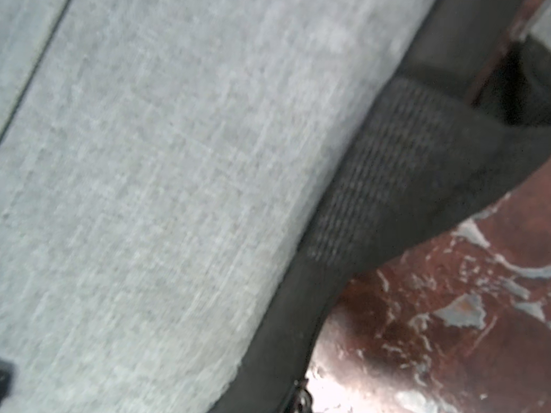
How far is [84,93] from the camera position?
8.1 cm

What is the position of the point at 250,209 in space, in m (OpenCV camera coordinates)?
(-0.005, 0.001, 0.083)

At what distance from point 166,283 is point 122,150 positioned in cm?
2.9

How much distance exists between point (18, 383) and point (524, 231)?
0.134 m

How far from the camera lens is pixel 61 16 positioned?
8.1cm

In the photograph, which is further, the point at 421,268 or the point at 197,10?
the point at 421,268

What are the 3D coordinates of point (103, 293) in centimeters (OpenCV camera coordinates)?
(-3.9, 1.9, 8.4)

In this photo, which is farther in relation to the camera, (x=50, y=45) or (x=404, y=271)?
(x=404, y=271)

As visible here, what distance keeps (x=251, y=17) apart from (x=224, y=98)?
1.6 cm

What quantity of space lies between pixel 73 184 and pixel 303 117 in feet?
0.172

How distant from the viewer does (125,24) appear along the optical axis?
0.261 feet

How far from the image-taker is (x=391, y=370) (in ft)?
0.361

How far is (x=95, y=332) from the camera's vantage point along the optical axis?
3.35 inches

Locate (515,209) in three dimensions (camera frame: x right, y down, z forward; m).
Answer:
(0.068, 0.001, 0.095)

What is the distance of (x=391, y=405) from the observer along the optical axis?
111mm

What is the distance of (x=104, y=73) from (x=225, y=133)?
2.8 centimetres

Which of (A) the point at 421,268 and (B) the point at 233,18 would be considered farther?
(A) the point at 421,268

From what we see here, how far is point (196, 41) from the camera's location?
77 mm

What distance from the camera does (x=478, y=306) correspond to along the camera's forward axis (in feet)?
0.328

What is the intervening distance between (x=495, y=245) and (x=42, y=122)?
11.8 centimetres

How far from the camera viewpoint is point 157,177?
3.15 inches
